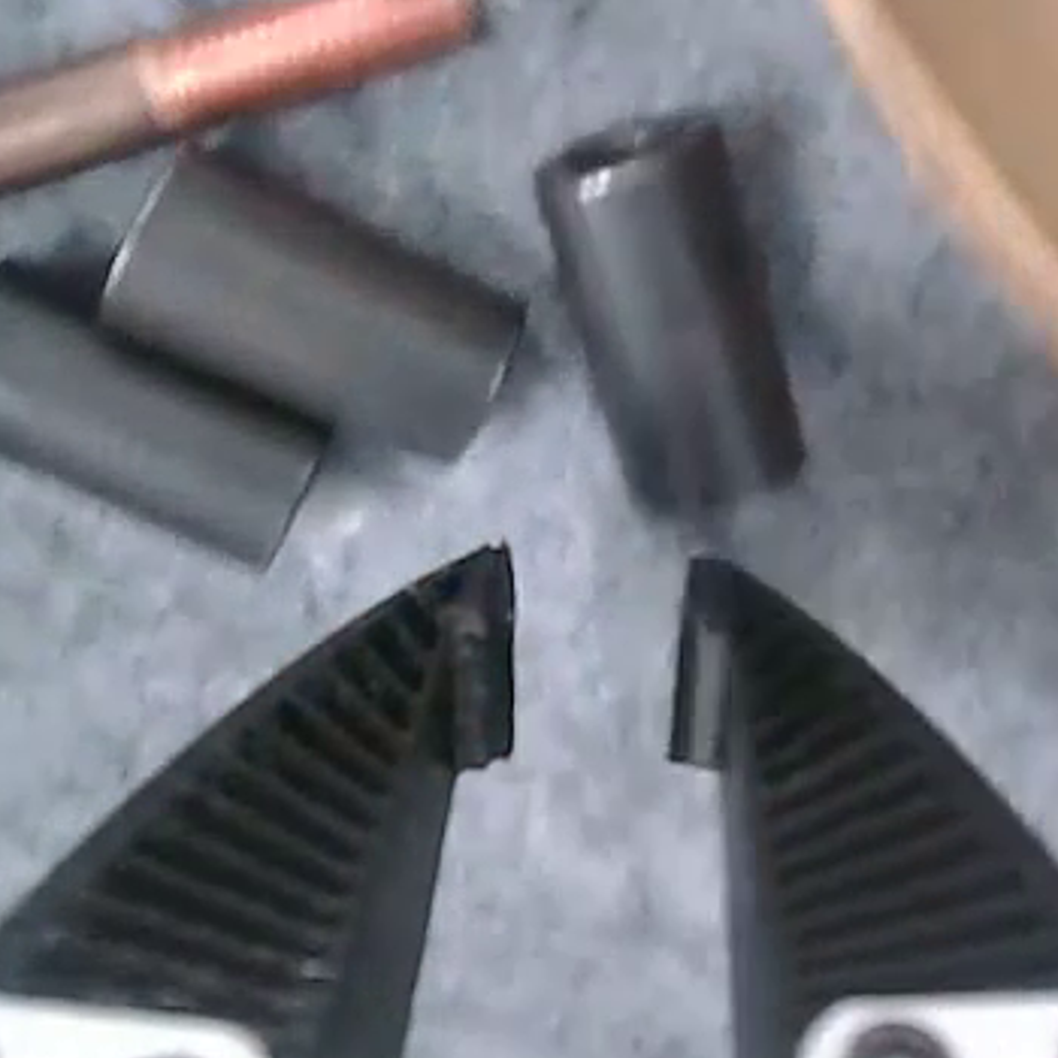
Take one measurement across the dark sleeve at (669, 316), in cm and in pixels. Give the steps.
True span ≈ 1.8 cm
Edge pixels: (583, 343), (765, 287)
Span in the image = √((765 - 583)² + (343 - 287)²) = 190 px
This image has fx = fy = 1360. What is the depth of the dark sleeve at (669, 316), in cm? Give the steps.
Distance from the camera = focal length × true span / span in the image = 1360 × 1.8 / 190 = 12.9 cm
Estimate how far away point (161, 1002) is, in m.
0.08
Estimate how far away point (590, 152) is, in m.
0.12
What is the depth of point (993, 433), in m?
0.14
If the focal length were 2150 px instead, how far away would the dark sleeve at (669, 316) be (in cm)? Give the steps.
Distance from the camera = focal length × true span / span in the image = 2150 × 1.8 / 190 = 20.4 cm
